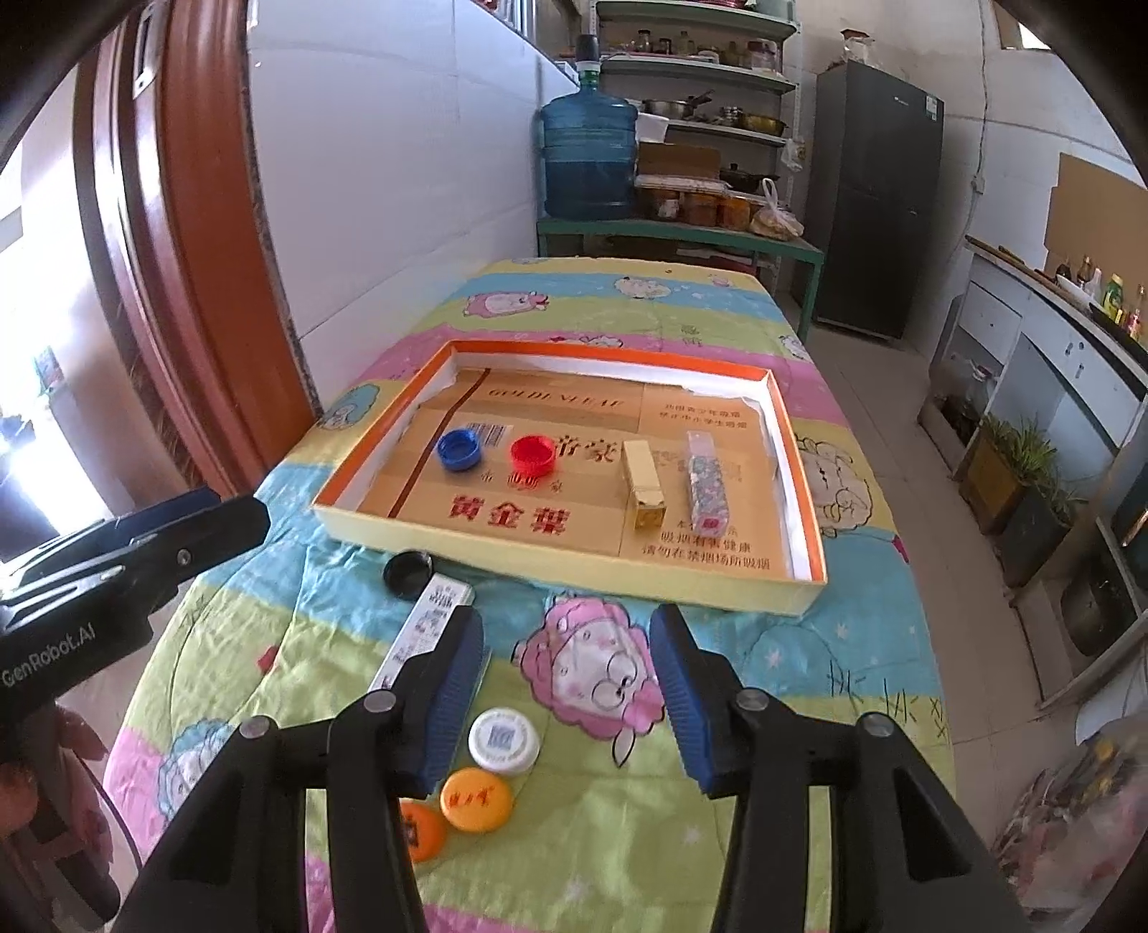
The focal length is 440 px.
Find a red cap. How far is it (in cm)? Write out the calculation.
Pixel: (532, 455)
Edges: (511, 458), (555, 453)
Size in the image = √((555 − 511)² + (458 − 453)²) = 44 px
Actual size ≈ 3.0 cm
Distance from the camera = focal length × actual size / size in the image = 440 × 3.0 / 44 = 30.0 cm
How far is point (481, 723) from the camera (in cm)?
17.1
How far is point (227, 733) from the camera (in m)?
0.161
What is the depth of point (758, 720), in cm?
6.9
